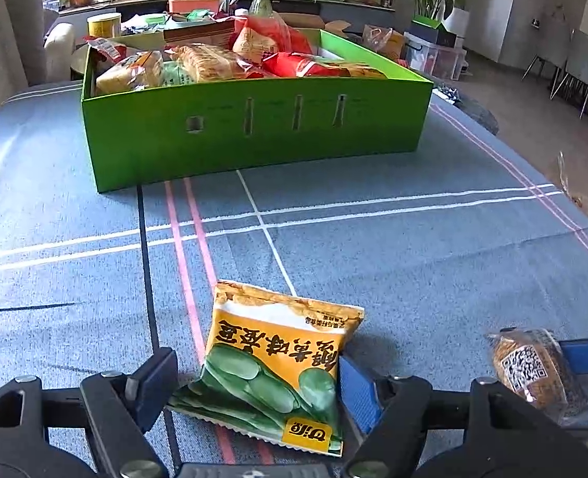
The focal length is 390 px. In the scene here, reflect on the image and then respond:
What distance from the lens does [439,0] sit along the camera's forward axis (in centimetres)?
262.3

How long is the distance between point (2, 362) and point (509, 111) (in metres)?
3.137

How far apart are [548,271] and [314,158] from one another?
0.653ft

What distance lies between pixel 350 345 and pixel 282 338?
48mm

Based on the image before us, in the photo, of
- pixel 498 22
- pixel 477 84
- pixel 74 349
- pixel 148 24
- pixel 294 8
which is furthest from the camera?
pixel 498 22

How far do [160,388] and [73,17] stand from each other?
245.7 cm

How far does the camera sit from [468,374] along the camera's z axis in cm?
16.9

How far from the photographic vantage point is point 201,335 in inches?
6.67

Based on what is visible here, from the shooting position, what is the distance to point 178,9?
1102mm

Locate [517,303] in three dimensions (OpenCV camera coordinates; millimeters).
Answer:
(139, 37, 210)

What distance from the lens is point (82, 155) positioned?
28.2 centimetres

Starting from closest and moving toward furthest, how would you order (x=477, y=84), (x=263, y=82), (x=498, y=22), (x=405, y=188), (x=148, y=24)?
(x=263, y=82)
(x=405, y=188)
(x=148, y=24)
(x=477, y=84)
(x=498, y=22)

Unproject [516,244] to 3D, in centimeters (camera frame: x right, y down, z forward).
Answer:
(16.7, 0.1, 25.8)

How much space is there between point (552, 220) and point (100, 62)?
45.4cm

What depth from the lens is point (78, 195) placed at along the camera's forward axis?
0.786 feet

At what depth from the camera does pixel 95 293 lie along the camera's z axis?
0.585 ft

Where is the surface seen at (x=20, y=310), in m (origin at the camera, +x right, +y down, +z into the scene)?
(-0.140, 0.035, 0.162)

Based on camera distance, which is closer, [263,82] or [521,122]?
[263,82]

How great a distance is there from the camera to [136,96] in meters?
0.217

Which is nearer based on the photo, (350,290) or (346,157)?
(350,290)

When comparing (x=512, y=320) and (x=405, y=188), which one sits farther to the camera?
(x=405, y=188)

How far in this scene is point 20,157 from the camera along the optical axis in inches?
10.74

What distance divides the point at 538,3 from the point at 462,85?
7.544 feet
